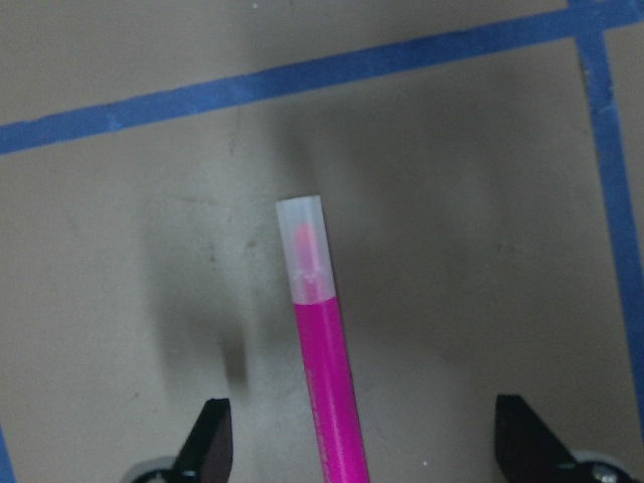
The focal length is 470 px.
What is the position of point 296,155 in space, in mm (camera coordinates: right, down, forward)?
(-11, -30, 164)

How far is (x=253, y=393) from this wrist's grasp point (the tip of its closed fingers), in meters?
0.040

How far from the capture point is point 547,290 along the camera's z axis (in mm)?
169

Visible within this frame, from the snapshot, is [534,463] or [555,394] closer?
[534,463]

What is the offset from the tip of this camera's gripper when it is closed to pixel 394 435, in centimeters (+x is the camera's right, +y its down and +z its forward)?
(1.4, 1.4, 1.3)

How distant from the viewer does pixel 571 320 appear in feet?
0.559

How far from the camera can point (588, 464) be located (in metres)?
0.107

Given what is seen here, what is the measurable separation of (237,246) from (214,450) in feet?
0.224

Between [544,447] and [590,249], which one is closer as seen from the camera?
[544,447]

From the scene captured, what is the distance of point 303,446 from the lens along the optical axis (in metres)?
0.173

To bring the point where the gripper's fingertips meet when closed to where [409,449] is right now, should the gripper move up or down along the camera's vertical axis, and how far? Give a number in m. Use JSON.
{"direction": "down", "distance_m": 0.020}

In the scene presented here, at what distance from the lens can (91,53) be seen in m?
0.160

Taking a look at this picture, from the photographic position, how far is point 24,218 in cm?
16.5

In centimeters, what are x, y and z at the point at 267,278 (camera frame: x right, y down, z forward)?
(-2.1, 1.4, 16.7)

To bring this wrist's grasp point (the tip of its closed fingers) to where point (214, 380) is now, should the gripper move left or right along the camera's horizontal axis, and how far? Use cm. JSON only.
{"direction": "left", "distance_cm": 5.3}

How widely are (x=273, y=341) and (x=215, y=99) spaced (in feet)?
0.290

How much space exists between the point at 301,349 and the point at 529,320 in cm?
8.4

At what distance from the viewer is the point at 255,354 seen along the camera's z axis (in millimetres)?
170

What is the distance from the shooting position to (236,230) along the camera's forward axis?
166 millimetres

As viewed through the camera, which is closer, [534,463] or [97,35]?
[534,463]

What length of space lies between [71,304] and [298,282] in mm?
82

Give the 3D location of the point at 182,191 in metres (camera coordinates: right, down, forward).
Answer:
(-0.051, -0.017, 0.164)

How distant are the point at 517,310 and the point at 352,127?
0.293 feet

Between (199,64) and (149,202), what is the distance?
0.167ft

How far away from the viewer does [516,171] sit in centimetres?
16.5
